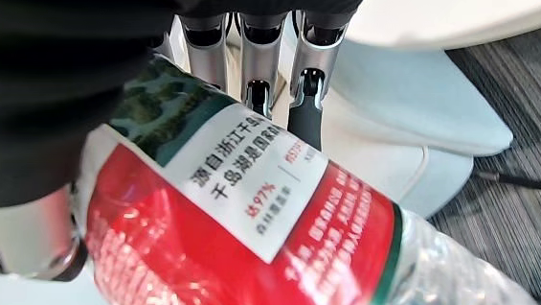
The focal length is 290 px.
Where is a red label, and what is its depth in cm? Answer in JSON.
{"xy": [173, 269], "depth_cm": 6.5}
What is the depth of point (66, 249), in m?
0.078
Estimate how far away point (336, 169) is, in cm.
8.4
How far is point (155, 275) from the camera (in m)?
0.067
